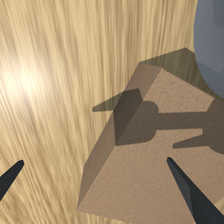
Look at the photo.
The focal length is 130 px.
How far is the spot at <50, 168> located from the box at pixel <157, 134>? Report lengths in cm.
Around 16.7 cm

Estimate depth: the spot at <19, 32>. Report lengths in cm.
Around 12.4 cm

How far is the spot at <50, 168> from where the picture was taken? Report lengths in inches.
Around 7.6 in

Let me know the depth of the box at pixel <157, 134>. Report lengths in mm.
Around 105 mm

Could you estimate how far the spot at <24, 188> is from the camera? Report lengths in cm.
Around 20.5 cm

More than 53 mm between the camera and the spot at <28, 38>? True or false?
True

